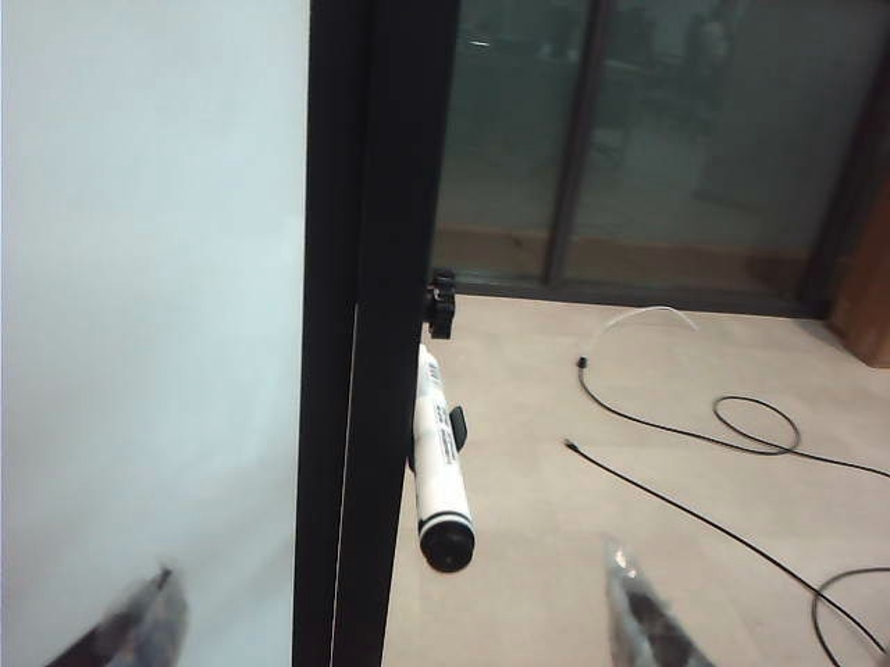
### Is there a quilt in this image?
nope

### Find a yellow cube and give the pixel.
I can't tell, because I don't see any yellow cube.

